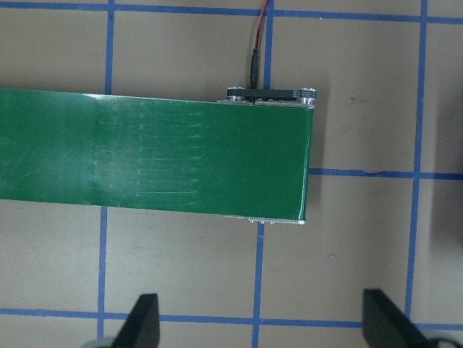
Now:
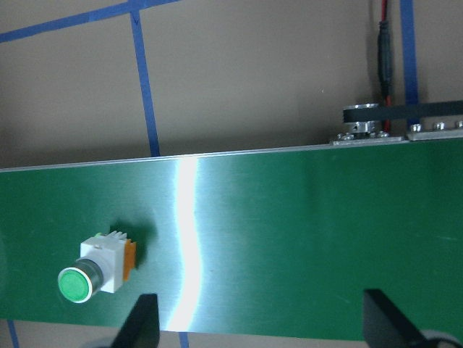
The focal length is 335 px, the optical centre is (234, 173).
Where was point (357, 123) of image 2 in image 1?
[233, 96]
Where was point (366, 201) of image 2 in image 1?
[230, 134]
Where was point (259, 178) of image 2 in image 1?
[175, 114]
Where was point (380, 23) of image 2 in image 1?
[253, 50]
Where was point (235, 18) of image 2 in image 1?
[175, 29]
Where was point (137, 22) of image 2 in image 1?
[112, 18]
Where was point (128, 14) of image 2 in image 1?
[106, 11]
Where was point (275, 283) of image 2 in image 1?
[175, 177]
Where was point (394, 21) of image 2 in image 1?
[261, 50]
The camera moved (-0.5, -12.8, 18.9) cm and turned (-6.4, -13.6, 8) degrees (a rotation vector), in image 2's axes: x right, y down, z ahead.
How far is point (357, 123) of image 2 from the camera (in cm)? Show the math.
Match in image 1: (233, 96)
Lens distortion: small
With the camera's turn undone = (233, 96) rotated by (6.4, 13.6, -8) degrees = (301, 48)
Disparity in y = 48 − 123 = -75 px
Pixels from centre = 48 − 173 = -125 px
Depth = (focal length × move down − pixels from centre × move ahead) ÷ disparity = (335 × (-12.8) − (-125) × 18.9) ÷ (-75) = (-4288 − (-2362.5)) ÷ (-75) = -1925.5 ÷ (-75) = 25.7 cm
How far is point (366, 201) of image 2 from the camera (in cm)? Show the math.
Match in image 1: (230, 134)
Lens distortion: small
With the camera's turn undone = (230, 134) rotated by (6.4, 13.6, -8) degrees = (303, 89)
Disparity in y = 89 − 201 = -112 px
Pixels from centre = 89 − 173 = -84 px
Depth = (focal length × move down − pixels from centre × move ahead) ÷ disparity = (335 × (-12.8) − (-84) × 18.9) ÷ (-112) = (-4288 − (-1587.6)) ÷ (-112) = -2700.4 ÷ (-112) = 24.1 cm
